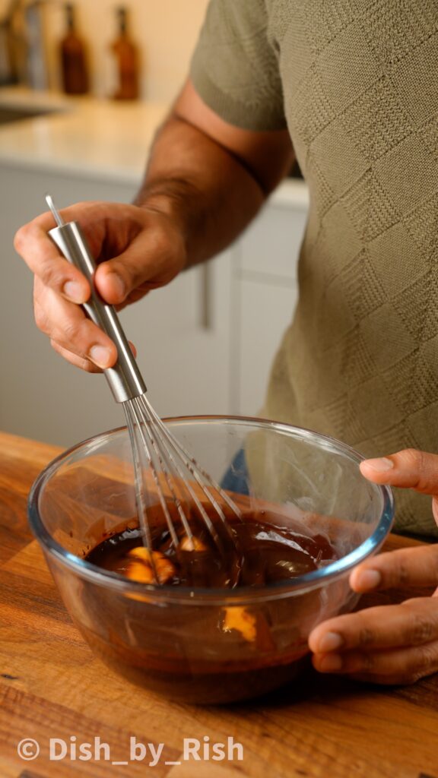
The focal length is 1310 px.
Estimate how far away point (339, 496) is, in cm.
84.6
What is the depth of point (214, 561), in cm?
78.6
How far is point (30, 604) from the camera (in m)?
0.84
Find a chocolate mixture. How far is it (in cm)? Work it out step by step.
Location: (217, 558)
Edges: (87, 558), (332, 549)
Size in pixels = √((332 − 87)² + (558 − 549)²) = 245 px
Real size ≈ 15.0 cm
Distance = focal length × real size / size in pixels = 1310 × 15.0 / 245 = 80.2 cm
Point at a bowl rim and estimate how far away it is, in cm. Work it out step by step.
Location: (214, 592)
Edges: (30, 526), (388, 529)
Size in pixels = √((388 − 30)² + (529 − 526)²) = 358 px
Real size ≈ 19.6 cm
Distance = focal length × real size / size in pixels = 1310 × 19.6 / 358 = 71.7 cm
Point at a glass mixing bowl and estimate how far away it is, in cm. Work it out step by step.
Location: (197, 616)
Edges: (57, 582), (390, 523)
Size in pixels = √((390 − 57)² + (582 − 523)²) = 338 px
Real size ≈ 19.3 cm
Distance = focal length × real size / size in pixels = 1310 × 19.3 / 338 = 74.8 cm
